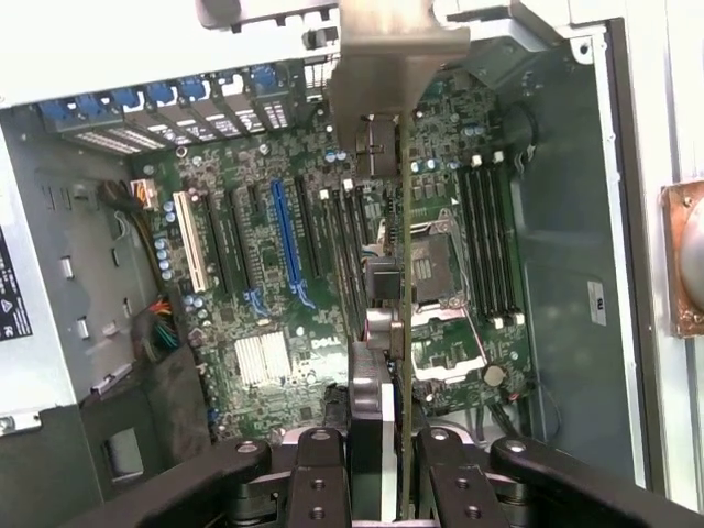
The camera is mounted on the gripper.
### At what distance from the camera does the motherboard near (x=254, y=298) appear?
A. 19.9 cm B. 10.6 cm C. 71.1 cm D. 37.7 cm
D. 37.7 cm

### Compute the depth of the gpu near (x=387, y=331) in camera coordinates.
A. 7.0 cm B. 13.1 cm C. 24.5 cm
B. 13.1 cm

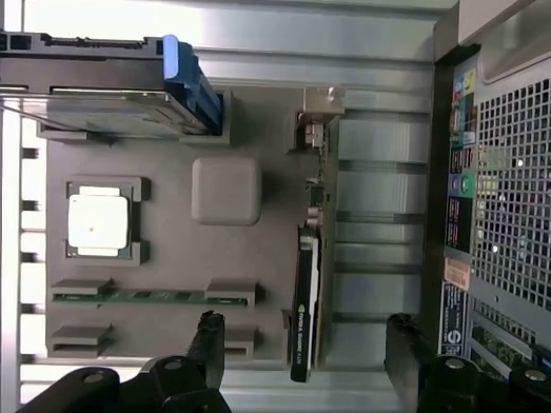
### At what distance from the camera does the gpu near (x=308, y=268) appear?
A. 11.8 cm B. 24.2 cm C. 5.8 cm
B. 24.2 cm

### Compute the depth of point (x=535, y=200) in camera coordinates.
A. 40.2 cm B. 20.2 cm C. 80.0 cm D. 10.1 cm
B. 20.2 cm

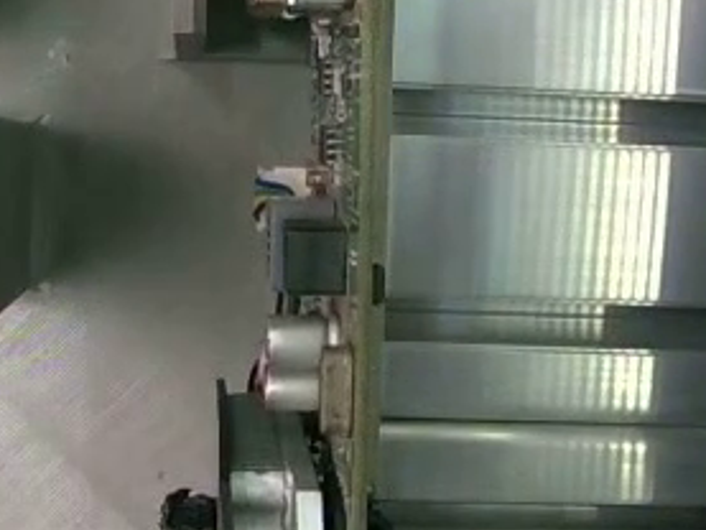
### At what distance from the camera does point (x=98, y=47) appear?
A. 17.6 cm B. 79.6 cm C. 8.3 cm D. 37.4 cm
A. 17.6 cm

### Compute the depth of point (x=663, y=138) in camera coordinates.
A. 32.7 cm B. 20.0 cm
B. 20.0 cm

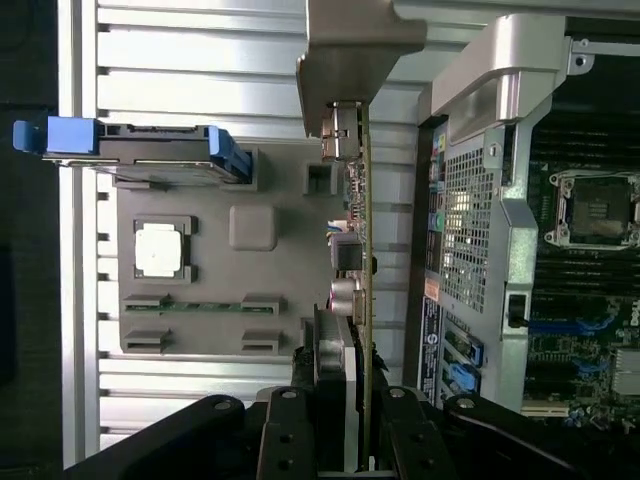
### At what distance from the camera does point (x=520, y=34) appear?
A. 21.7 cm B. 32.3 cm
A. 21.7 cm

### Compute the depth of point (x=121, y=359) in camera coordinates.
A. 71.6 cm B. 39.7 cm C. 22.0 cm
B. 39.7 cm

